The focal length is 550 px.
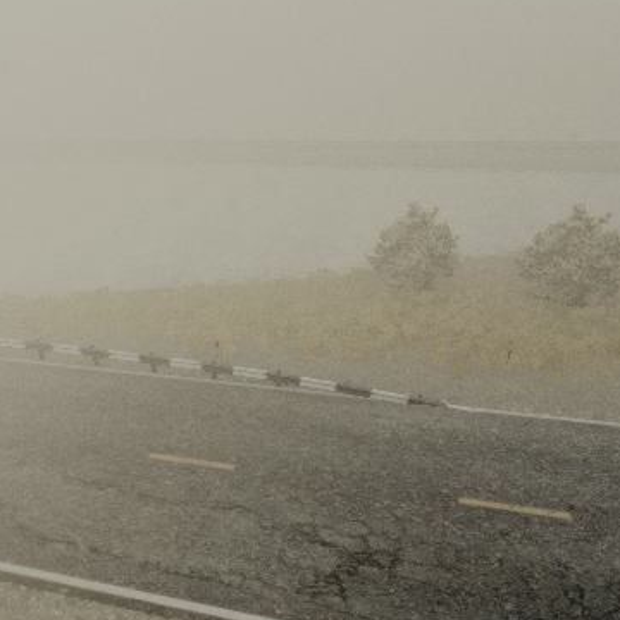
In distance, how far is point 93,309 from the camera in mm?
20977

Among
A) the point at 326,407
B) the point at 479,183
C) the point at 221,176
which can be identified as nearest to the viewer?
the point at 326,407

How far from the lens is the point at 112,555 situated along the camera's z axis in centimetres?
1065

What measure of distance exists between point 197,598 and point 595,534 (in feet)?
26.5

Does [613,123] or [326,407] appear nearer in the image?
[326,407]

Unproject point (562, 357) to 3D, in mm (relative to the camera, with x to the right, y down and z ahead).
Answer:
(7363, 1487, 16983)

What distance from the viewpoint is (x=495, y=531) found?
1137cm

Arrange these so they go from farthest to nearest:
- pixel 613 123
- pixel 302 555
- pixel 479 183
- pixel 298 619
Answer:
pixel 613 123 > pixel 479 183 > pixel 302 555 > pixel 298 619

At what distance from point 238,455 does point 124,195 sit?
29.8 meters

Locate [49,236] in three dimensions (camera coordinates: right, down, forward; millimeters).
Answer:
(-14932, -4101, 30672)

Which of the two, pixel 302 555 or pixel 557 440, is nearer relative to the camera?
pixel 302 555

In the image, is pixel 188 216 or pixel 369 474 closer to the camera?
pixel 369 474

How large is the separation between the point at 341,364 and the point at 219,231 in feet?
50.7

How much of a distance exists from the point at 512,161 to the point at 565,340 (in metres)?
24.5

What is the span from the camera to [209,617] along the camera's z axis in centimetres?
959

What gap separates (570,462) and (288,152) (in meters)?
34.9

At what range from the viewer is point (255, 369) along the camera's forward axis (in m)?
15.9
